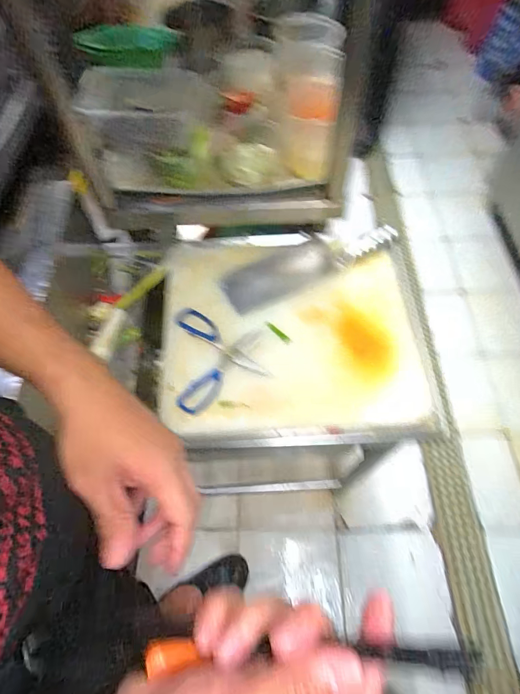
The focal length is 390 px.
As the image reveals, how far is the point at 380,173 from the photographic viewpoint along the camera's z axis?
192.4 cm

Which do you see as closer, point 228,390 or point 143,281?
point 228,390

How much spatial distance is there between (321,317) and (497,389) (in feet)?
3.66

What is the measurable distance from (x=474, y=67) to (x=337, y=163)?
2181mm

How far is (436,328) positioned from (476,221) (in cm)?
55.2

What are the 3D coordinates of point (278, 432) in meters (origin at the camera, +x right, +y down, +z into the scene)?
(0.027, 0.123, 0.566)

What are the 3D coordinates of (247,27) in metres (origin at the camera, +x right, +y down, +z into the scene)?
(-0.023, -0.594, 0.731)

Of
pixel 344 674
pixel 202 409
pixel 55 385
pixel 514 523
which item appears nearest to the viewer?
pixel 344 674

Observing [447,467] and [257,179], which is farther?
[447,467]

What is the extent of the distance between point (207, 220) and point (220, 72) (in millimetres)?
295

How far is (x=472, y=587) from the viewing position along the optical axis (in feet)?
3.73

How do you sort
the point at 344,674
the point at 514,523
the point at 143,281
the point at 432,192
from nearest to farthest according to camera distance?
the point at 344,674 → the point at 143,281 → the point at 514,523 → the point at 432,192

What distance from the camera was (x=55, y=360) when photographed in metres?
0.28

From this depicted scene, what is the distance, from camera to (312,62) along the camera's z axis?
68.8 centimetres

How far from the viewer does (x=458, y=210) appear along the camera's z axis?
5.871ft

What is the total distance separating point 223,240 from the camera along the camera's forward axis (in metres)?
0.74

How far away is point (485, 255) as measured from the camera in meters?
1.65

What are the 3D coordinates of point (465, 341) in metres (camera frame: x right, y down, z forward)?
(0.802, -0.022, 1.536)

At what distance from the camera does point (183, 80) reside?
653mm

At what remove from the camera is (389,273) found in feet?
2.14

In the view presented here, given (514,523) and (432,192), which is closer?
(514,523)

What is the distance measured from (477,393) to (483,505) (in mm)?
391

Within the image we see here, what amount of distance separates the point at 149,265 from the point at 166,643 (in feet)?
2.04
